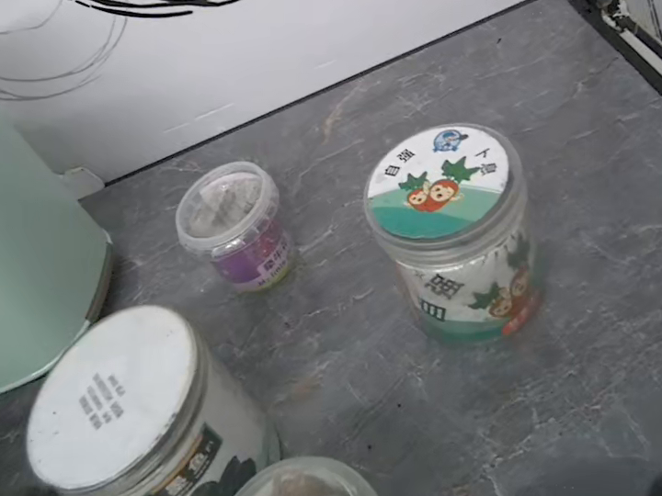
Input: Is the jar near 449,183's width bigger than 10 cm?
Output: No
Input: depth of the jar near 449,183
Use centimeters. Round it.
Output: 31
